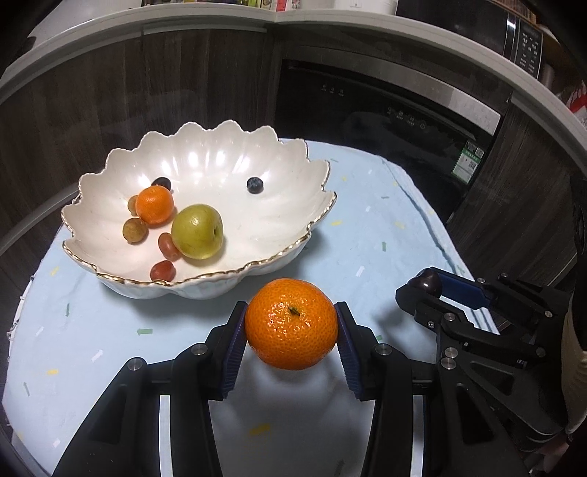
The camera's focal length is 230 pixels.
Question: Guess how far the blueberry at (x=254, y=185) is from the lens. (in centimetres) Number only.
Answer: 26.8

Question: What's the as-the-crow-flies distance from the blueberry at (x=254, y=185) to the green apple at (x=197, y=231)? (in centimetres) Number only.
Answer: 12.3

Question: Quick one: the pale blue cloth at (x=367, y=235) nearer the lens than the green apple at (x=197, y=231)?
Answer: no

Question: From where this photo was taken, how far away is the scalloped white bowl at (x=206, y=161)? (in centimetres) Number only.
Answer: 28.9

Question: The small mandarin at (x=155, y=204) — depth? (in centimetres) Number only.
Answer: 19.8

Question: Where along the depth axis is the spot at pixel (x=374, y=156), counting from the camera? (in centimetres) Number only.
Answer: 39.4

